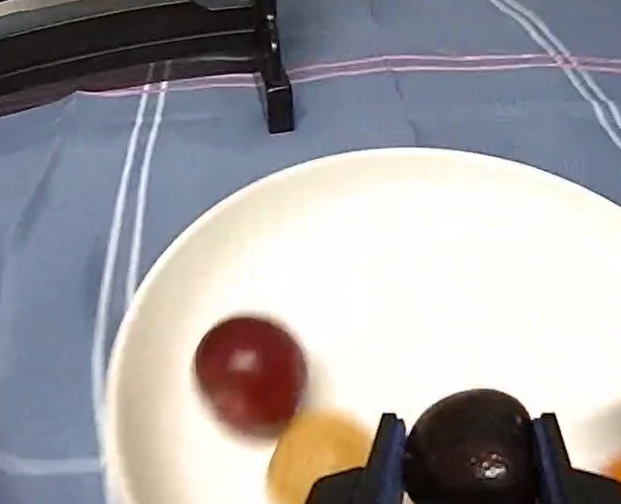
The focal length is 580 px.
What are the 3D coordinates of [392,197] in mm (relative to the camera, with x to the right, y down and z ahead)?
(39, -26, 272)

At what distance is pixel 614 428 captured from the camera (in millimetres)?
195

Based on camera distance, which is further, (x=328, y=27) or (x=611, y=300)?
(x=328, y=27)

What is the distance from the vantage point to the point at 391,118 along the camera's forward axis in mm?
351

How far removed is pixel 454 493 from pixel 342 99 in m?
0.308

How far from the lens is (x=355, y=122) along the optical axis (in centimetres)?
35.2

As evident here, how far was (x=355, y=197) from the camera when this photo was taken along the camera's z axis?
27.0 centimetres

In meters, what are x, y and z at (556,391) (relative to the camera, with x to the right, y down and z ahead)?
(0.097, 0.056, 0.210)

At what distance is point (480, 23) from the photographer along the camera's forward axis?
1.451 feet

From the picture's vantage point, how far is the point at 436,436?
0.348 feet

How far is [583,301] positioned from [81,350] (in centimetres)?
22.4

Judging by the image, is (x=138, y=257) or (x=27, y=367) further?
(x=138, y=257)

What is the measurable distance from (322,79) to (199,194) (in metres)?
0.132

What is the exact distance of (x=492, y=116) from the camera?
0.348 metres

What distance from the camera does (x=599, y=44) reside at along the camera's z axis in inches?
16.67

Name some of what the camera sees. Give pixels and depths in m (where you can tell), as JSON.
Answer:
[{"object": "dark purple plum", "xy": [468, 463], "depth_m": 0.100}, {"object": "yellow fruit", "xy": [317, 461]}, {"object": "red plum", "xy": [251, 374], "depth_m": 0.180}, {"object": "white plate", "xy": [410, 251], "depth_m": 0.261}]

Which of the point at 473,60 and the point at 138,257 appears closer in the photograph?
the point at 138,257

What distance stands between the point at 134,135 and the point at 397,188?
0.594 ft
